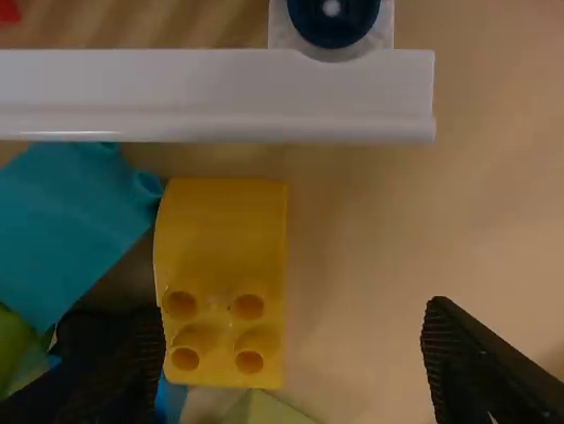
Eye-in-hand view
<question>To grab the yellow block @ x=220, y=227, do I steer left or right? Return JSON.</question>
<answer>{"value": "left"}</answer>
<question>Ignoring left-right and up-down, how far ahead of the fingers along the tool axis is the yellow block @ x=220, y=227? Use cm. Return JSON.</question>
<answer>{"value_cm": 1.4}</answer>
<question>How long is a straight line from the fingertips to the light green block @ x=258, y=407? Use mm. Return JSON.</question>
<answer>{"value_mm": 55}</answer>
